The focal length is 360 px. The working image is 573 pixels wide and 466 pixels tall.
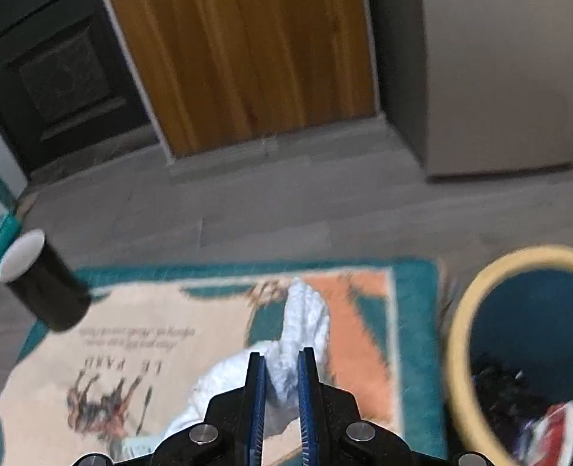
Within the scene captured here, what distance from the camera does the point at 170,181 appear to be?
1.08 meters

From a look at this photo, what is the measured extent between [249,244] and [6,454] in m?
0.63

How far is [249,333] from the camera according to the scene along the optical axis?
350 millimetres

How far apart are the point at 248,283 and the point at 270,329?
6.7 cm

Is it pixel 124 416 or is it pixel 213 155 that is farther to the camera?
pixel 213 155

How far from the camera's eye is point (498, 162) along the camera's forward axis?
777 mm

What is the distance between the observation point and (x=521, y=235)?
2.178 feet

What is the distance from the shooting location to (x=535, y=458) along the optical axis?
286 mm

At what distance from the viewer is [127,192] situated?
110.6 centimetres

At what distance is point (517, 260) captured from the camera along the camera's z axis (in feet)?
1.01

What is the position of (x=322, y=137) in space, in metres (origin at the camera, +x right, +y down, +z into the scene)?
(0.101, -0.269, 0.998)

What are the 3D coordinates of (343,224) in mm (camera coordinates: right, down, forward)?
(123, -20, 785)

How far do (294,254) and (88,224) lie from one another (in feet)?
2.32

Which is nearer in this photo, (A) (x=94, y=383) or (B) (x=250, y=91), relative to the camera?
(A) (x=94, y=383)

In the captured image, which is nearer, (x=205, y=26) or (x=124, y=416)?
(x=124, y=416)

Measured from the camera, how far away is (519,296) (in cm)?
32.3

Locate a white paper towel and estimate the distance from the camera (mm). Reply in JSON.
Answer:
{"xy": [303, 324], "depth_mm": 138}

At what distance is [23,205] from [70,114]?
1.475 ft
